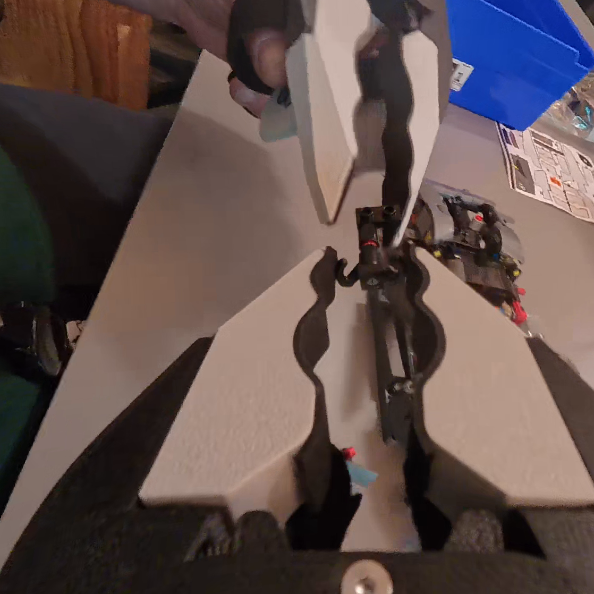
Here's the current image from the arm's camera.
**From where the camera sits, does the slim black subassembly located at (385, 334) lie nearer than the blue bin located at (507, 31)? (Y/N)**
Y

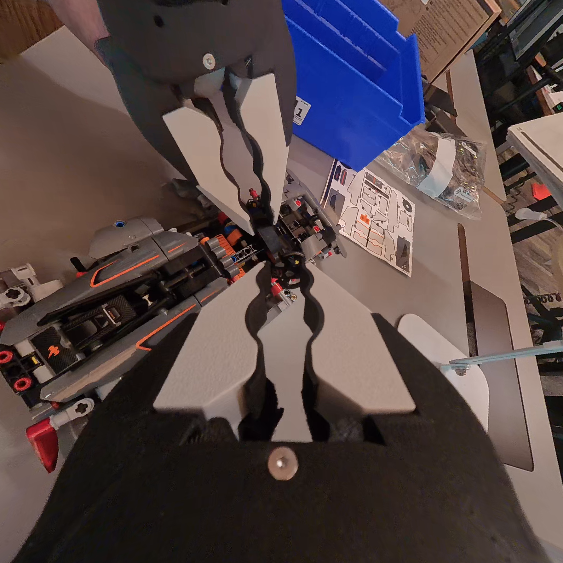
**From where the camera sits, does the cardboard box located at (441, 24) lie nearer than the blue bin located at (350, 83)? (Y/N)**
N

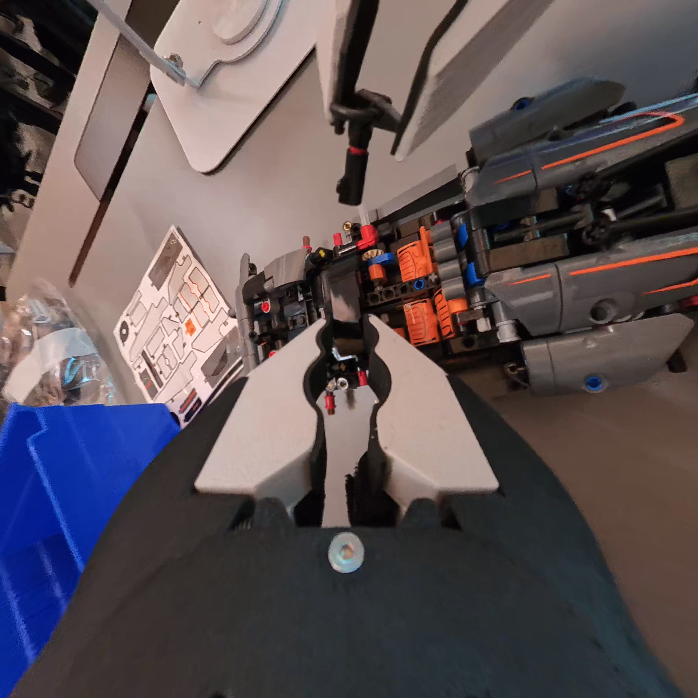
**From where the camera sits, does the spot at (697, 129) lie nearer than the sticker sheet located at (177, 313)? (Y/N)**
Y

